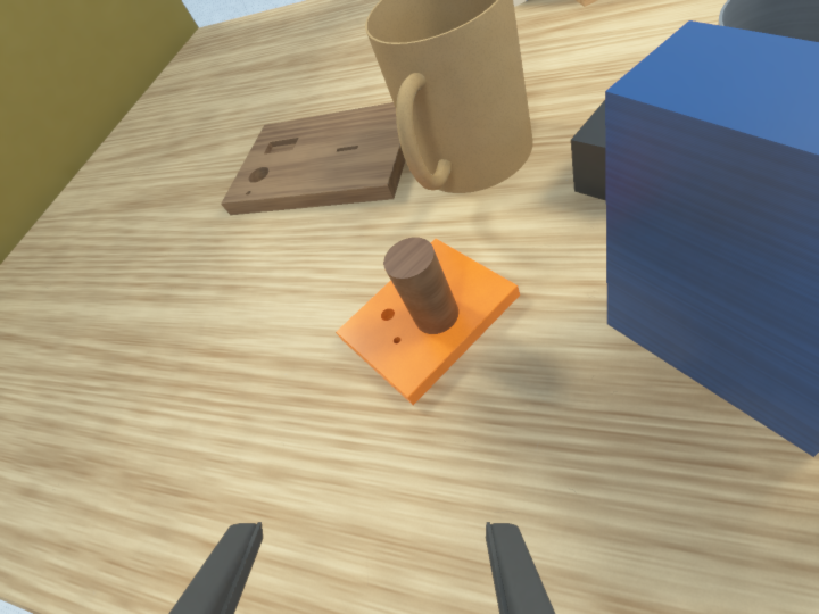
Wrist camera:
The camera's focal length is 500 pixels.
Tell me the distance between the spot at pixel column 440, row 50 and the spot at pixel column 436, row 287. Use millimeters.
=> 136
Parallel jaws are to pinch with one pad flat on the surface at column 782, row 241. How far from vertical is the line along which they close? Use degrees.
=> 90
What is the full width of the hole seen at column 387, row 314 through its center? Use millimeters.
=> 9
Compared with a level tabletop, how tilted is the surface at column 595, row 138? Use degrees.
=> 1
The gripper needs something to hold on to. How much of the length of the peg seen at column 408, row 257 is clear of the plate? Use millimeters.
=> 54
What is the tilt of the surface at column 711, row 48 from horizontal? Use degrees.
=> 0
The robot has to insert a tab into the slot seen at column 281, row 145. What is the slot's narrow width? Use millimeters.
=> 17
